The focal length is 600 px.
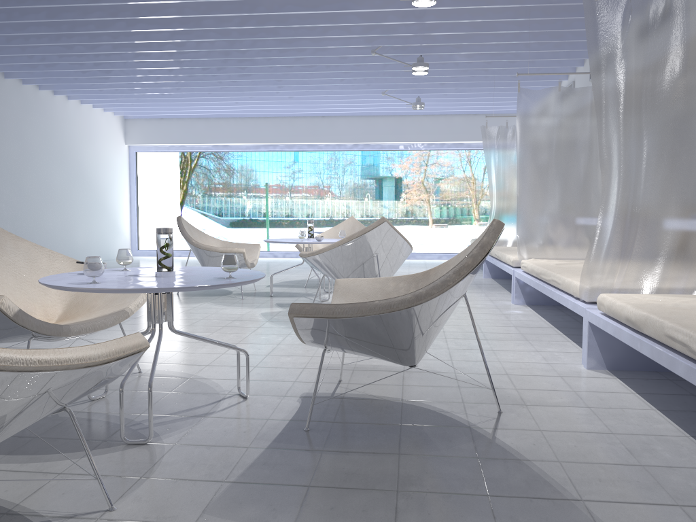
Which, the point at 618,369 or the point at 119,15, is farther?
the point at 119,15

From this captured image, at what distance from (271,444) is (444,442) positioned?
588 millimetres

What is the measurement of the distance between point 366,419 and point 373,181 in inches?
396

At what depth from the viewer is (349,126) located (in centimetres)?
1029

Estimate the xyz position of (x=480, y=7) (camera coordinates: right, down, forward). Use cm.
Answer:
(114, -219, 520)

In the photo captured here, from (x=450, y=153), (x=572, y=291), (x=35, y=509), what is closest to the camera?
(x=35, y=509)

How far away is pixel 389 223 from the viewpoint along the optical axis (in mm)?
4512

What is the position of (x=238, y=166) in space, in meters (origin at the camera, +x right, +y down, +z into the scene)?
(-2.23, -1.94, 12.35)

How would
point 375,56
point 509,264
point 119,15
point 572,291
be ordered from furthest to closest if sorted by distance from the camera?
point 375,56, point 509,264, point 119,15, point 572,291

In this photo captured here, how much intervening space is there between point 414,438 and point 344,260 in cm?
261

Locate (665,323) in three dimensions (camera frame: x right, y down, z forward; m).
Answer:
(1.13, 0.22, 2.15)

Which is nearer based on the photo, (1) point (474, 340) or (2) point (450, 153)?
(1) point (474, 340)

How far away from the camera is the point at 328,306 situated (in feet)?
6.59

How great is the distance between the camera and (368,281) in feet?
9.27

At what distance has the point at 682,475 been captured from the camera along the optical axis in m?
1.80

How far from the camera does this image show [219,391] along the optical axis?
2.63 meters

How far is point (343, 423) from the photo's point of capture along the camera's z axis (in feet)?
7.34

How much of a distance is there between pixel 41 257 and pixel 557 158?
4.05 metres

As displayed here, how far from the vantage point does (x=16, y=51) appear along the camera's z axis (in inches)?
252

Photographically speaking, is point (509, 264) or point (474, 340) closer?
point (474, 340)

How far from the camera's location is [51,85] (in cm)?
821

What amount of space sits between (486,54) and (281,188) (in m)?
6.45

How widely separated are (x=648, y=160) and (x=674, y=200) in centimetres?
23
